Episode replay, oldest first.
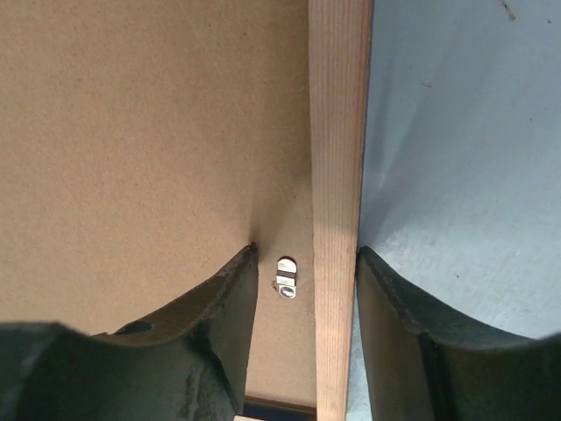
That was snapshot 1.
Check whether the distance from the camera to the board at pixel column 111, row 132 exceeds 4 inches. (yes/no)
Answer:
yes
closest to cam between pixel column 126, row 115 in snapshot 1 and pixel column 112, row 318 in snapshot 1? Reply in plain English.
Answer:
It's pixel column 126, row 115 in snapshot 1.
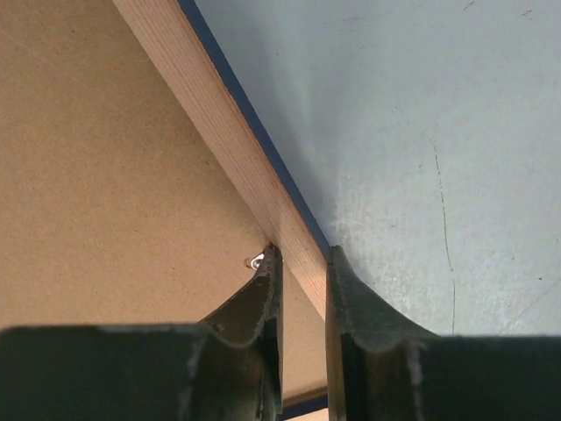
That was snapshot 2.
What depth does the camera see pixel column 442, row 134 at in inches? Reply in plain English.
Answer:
The depth is 5.4 inches.
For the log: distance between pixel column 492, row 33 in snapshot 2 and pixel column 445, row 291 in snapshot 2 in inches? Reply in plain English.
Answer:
I'd say 4.6 inches.
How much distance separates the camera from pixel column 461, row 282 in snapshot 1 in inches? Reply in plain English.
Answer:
It's 5.8 inches away.
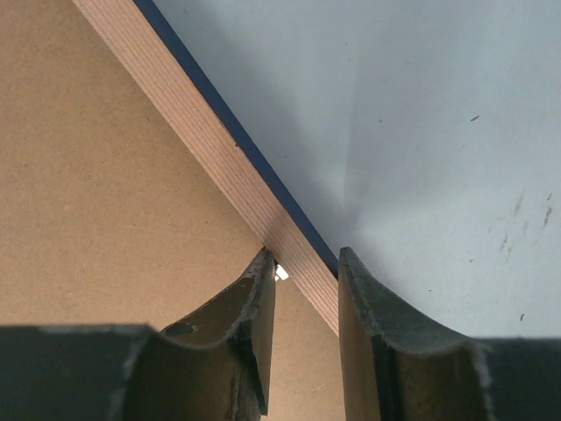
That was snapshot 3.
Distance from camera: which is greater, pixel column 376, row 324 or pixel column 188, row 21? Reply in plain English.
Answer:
Pixel column 188, row 21 lies farther out.
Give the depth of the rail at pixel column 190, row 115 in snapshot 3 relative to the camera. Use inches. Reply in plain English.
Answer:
About 5.0 inches from the camera.
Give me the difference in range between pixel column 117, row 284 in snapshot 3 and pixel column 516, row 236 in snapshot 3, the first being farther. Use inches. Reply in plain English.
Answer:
1.0 inches farther.
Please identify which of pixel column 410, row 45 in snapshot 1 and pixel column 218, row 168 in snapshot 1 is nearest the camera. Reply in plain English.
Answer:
Pixel column 410, row 45 in snapshot 1 is nearer the lens.
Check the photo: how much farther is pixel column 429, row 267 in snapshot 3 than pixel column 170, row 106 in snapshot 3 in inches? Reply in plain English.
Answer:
Roughly 1.4 inches farther from the camera.
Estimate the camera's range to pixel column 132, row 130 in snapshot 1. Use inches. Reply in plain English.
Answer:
I'd say 5.6 inches.
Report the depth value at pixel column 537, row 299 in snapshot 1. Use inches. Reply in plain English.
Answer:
Depth: 5.6 inches.
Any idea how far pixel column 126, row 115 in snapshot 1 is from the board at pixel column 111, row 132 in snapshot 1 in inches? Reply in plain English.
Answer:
That's roughly 0.4 inches.
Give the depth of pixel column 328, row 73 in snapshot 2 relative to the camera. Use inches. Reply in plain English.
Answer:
Depth: 5.0 inches.
